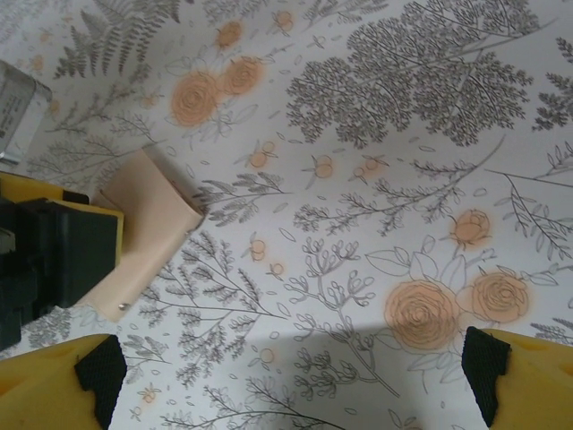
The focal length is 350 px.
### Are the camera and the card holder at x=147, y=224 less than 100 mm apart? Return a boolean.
False

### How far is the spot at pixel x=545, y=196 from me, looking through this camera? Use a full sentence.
The spot at pixel x=545, y=196 sits 184 mm from the camera.

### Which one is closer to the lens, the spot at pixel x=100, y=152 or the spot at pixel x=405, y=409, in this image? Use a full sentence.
Between the spot at pixel x=100, y=152 and the spot at pixel x=405, y=409, the one more in the foreground is the spot at pixel x=405, y=409.

